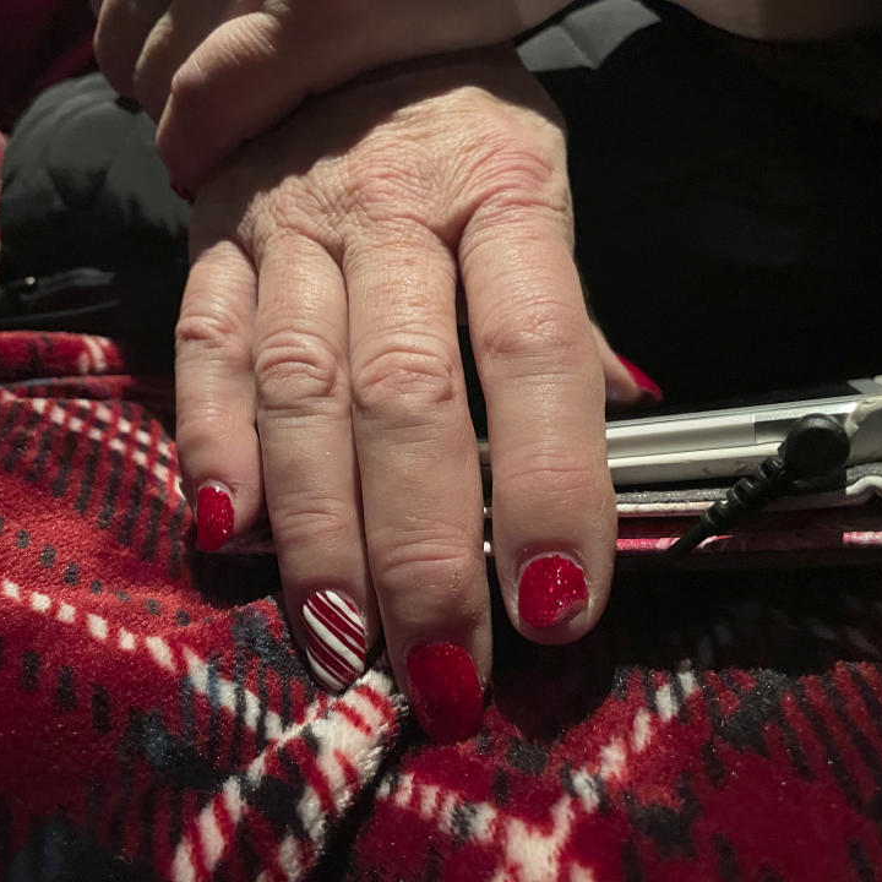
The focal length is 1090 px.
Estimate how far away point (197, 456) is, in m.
0.227
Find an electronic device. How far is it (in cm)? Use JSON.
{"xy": [763, 430], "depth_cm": 19.8}
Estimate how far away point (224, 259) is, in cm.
25.8
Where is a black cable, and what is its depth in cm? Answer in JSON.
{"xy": [774, 478], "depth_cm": 18.9}
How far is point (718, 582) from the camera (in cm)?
21.5
